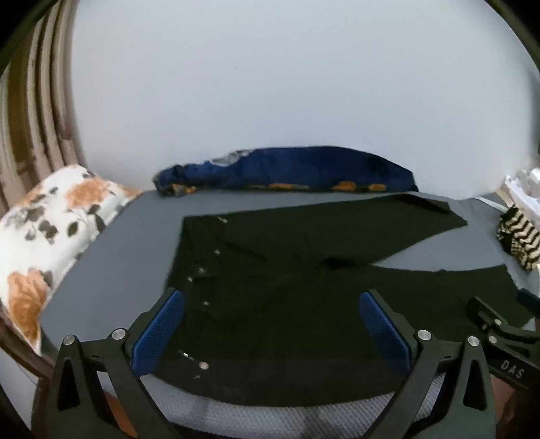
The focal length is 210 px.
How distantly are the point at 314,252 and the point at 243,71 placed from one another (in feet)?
1.739

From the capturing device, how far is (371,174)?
526mm

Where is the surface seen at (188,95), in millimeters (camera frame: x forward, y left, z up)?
(519, 256, 416)

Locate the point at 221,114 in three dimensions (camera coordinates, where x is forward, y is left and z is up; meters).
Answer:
(0.554, 0.150, 0.347)

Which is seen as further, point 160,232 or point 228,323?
point 160,232

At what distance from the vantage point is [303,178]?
1.776 feet

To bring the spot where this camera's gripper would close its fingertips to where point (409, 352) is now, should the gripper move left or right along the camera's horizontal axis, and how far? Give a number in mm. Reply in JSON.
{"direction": "right", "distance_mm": 54}

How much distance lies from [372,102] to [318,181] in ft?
1.005

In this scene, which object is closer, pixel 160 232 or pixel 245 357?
pixel 245 357

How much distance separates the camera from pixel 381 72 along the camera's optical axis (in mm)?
414

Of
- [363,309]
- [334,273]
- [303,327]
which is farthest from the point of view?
[334,273]

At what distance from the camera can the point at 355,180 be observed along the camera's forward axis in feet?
1.747

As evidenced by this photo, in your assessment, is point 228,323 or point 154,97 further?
point 154,97

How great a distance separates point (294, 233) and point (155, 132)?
0.592 m

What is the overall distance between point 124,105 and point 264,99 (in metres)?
0.526

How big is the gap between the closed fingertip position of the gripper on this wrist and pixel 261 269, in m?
0.211

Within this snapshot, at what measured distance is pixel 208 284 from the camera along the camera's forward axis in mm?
315

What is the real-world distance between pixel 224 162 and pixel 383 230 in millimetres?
447

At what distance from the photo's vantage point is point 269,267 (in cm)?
34.0

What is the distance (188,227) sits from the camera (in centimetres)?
42.7

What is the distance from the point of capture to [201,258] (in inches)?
14.27

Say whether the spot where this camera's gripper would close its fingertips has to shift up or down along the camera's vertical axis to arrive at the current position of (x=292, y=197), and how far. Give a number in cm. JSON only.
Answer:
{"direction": "up", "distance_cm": 11.6}

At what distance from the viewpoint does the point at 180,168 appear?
0.580m

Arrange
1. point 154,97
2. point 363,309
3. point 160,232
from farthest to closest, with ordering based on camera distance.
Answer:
1. point 154,97
2. point 160,232
3. point 363,309

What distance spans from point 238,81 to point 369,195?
0.507 m

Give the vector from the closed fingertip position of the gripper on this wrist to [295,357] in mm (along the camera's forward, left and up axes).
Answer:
(82, -30, -120)

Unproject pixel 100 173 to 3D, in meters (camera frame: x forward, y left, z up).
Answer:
(0.685, 0.774, 0.251)
